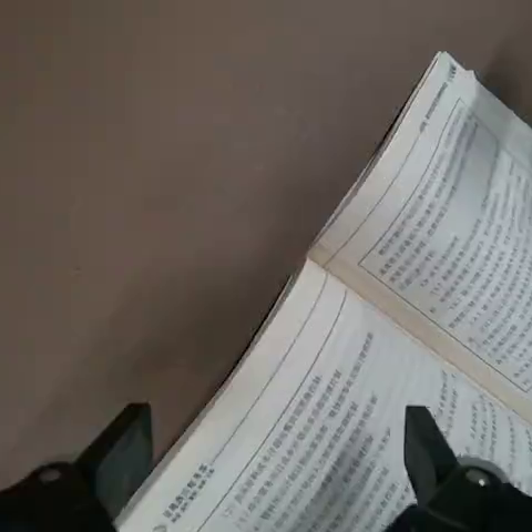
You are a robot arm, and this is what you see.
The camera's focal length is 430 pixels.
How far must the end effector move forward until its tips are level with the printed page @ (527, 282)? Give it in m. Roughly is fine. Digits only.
0.08

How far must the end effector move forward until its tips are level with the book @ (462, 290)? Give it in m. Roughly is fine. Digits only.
0.07

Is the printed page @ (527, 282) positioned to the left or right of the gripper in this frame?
right

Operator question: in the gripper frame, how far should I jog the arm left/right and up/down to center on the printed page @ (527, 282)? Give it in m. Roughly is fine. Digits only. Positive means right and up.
[0.13, 0.04]

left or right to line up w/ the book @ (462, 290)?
right

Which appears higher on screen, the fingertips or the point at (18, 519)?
the fingertips

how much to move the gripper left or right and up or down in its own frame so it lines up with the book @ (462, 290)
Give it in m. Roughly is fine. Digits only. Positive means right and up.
[0.09, 0.03]

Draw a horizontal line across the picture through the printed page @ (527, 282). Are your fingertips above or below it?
below

